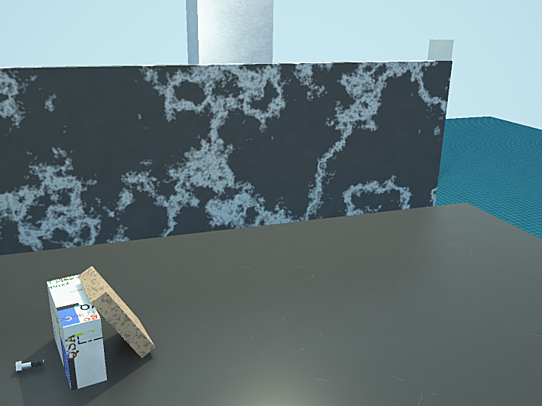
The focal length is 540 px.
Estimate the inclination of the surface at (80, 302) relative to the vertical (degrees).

90

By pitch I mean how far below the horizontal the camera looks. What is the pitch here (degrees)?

19

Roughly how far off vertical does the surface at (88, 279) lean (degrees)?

60

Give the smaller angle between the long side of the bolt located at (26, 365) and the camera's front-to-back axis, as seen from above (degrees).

69

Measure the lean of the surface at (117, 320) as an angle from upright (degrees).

0

